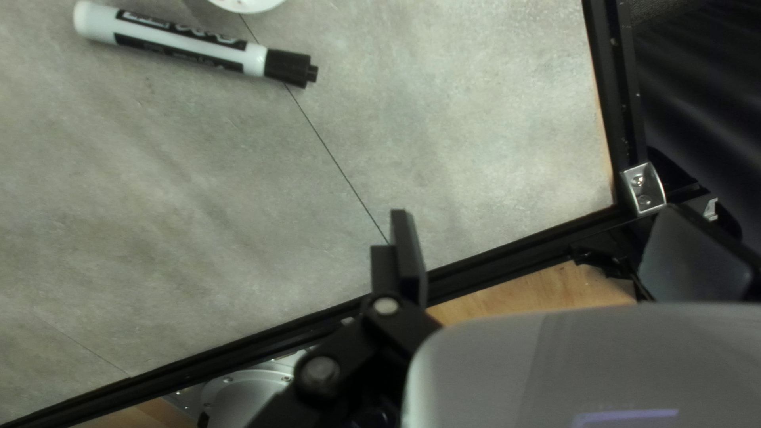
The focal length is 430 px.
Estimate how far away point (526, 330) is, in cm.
7.8
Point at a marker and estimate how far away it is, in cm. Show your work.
Position in the image: (107, 24)
Opposite edges: (191, 60), (198, 30)
Apparent size = sqrt((198 - 191)^2 + (60 - 30)^2) = 31 px
True size: about 1.6 cm
Depth = focal length * true size / apparent size = 430 * 1.6 / 31 = 22.2 cm
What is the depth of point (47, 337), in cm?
38.1
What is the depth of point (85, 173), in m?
0.280
